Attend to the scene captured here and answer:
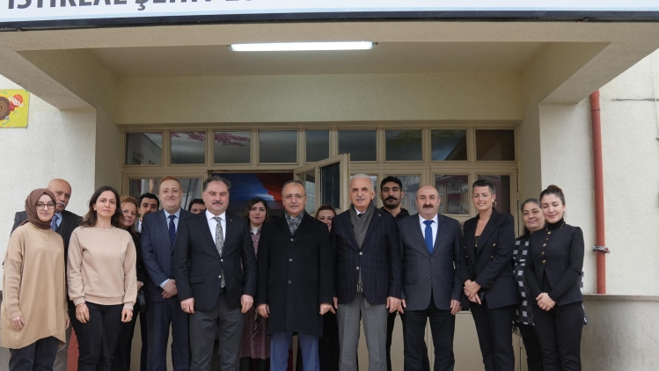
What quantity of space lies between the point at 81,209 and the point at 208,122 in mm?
1437

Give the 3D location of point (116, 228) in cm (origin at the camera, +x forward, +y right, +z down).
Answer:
(447, -141, 28)

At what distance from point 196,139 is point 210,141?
16 cm

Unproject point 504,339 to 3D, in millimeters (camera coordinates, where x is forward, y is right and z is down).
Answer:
(4565, 1160, 1025)

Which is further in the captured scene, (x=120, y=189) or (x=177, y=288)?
(x=120, y=189)

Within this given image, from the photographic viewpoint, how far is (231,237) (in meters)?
4.63

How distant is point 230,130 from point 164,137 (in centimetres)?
66

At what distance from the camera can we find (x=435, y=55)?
613 centimetres

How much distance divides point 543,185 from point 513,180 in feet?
2.17

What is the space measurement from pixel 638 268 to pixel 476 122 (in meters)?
1.95

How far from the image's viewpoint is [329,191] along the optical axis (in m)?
6.10

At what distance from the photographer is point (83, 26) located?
398 cm

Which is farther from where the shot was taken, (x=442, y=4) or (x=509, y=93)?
(x=509, y=93)

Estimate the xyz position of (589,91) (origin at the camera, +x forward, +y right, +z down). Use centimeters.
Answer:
(565, 211, -76)

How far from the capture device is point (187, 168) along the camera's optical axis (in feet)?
22.0

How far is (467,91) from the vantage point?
6589 mm

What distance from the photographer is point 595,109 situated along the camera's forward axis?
235 inches

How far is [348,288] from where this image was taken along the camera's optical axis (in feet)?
15.4

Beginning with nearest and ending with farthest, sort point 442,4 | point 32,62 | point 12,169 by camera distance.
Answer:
1. point 442,4
2. point 32,62
3. point 12,169

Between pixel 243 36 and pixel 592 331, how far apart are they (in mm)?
3333

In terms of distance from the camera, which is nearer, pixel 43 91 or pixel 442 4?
pixel 442 4

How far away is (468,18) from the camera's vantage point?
12.9 feet

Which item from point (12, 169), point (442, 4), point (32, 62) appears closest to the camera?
point (442, 4)
